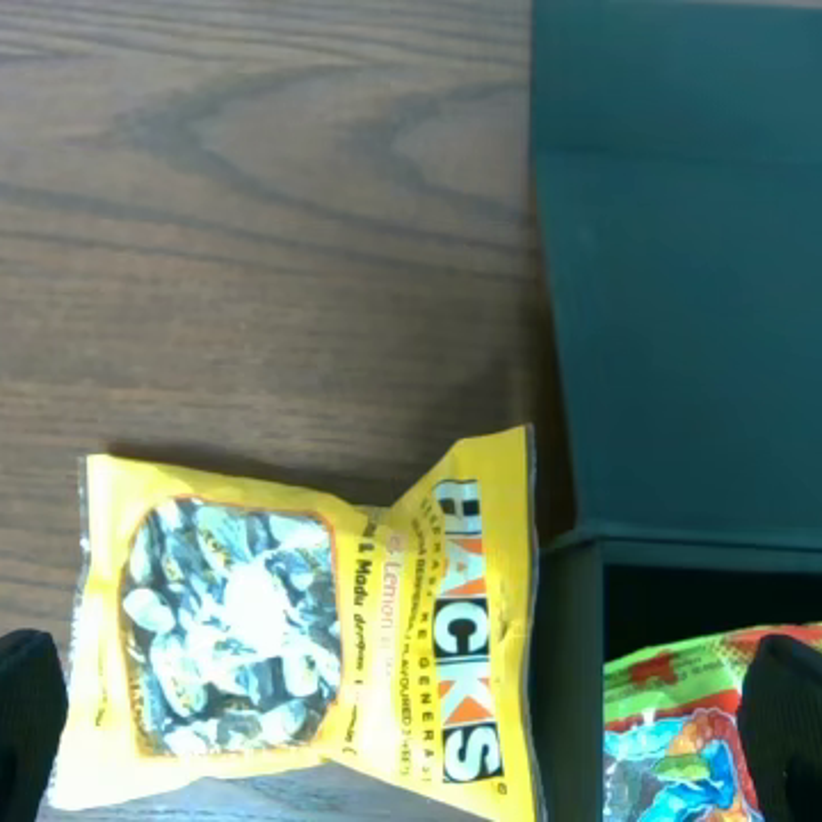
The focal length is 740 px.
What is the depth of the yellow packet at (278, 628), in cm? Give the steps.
Actual size ≈ 14.7 cm
Endpoints: (73, 632), (527, 624)
Size in the image = √((527 - 73)² + (632 - 624)²) = 454 px
Distance from the camera = focal length × actual size / size in the image = 740 × 14.7 / 454 = 24.0 cm
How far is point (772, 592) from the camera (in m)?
0.25
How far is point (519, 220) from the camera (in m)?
0.30
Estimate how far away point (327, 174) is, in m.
0.30
